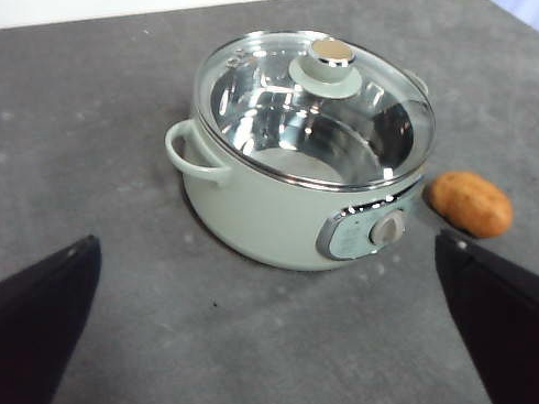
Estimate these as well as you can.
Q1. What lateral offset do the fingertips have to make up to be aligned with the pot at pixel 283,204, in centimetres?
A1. right by 1.2 centimetres

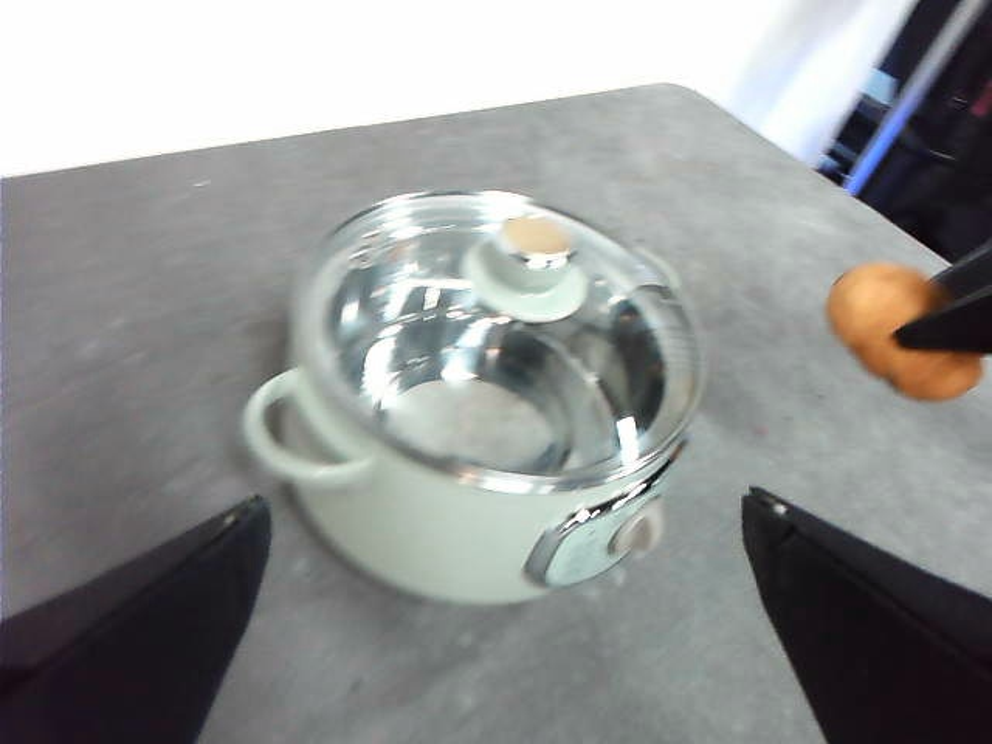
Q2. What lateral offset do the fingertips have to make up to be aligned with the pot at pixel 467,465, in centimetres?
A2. left by 1.9 centimetres

